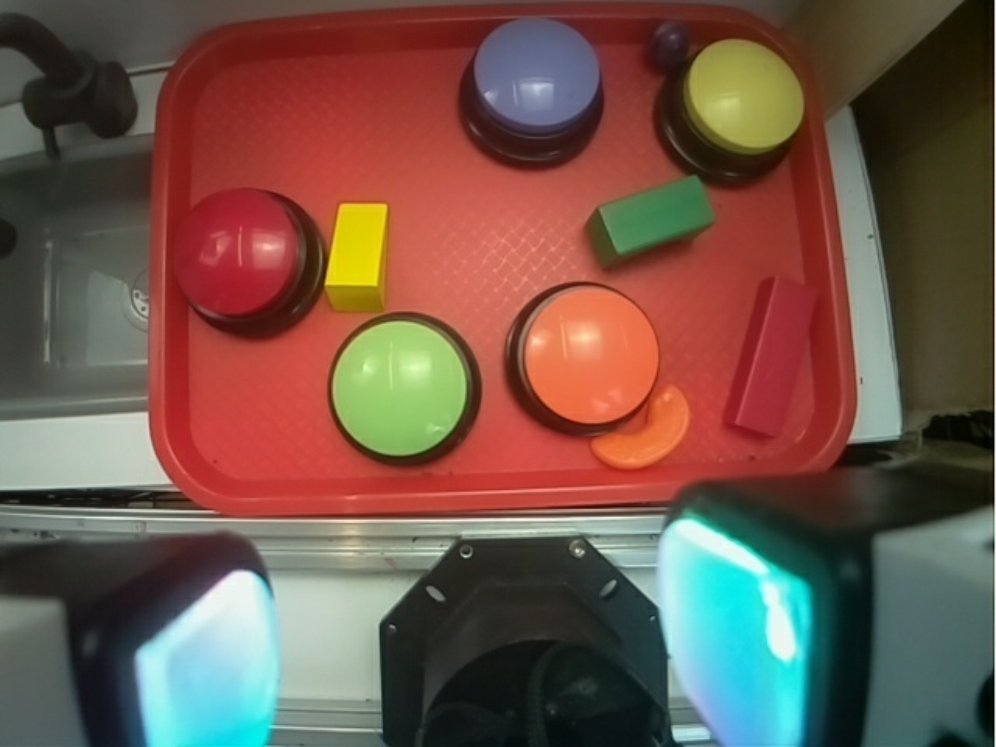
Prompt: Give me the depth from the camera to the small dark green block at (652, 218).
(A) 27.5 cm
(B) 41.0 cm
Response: (A) 27.5 cm

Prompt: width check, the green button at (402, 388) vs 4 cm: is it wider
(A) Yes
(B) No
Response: (A) Yes

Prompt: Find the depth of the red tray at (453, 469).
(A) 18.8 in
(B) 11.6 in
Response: (B) 11.6 in

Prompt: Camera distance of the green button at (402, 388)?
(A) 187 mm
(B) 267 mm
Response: (B) 267 mm

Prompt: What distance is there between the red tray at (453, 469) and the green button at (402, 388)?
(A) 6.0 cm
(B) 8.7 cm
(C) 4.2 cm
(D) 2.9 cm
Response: (A) 6.0 cm

